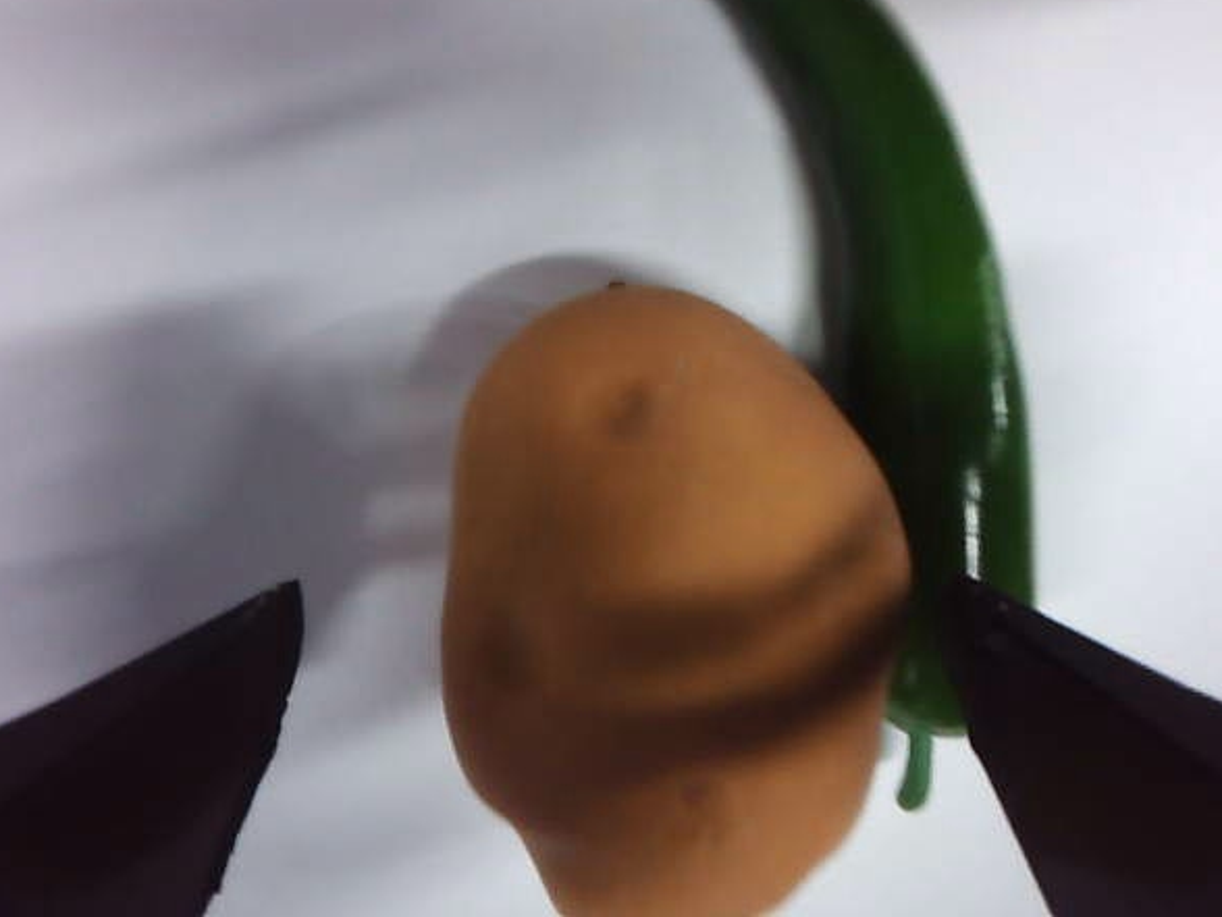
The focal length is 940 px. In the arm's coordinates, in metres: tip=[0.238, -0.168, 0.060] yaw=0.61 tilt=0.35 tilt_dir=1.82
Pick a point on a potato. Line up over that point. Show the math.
Potato: at (672, 608)
Spot straight below the gripper: (624, 610)
Gap right in the image ≈ 0.003 m
Gap up in the image ≈ 0.005 m
Image right, in the arm's axes = (cos(yaw), sin(yaw)) = (cos(0.61), sin(0.61)) = (0.820, 0.573)
Image up, in the arm's axes = (-sin(yaw), cos(yaw)) = (-0.573, 0.820)
Move = gap right · image right + gap up · image up = 0.003 · (0.820, 0.573) + 0.005 · (-0.573, 0.820) = (0.000, 0.006) m
Target = tip + move = (0.238, -0.168) + (0.000, 0.006) = (0.238, -0.162) m
Length of the move = √(0.000² + 0.006²) = 0.006 m
Lined up to begin with (within 0.02 m)? 0.006 < 0.02, so yes
